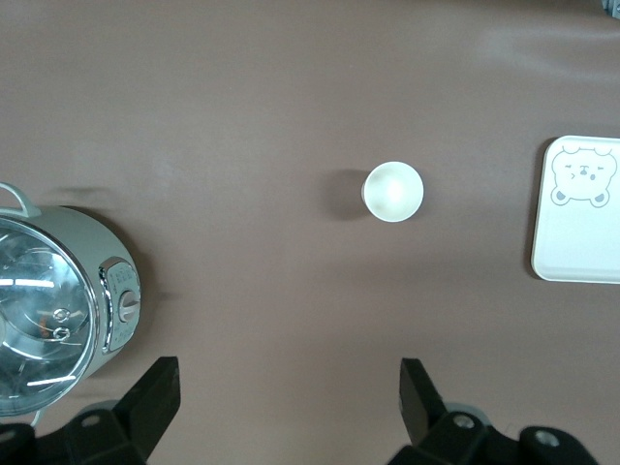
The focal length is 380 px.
Along the approach direction, how far is the cup @ (392, 189) past the fingertips? Report lengths in cm.
Answer:
35.9 centimeters
does the tool need to go right to center on the cup @ (392, 189)
(Y/N)
Answer:
Y
